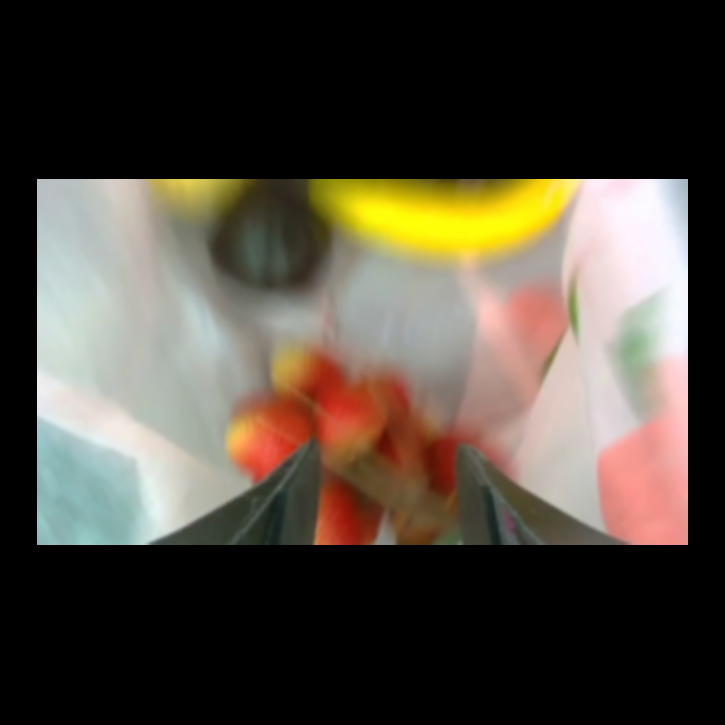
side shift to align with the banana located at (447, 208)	Right 0.030 meters.
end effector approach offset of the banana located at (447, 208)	0.151 meters.
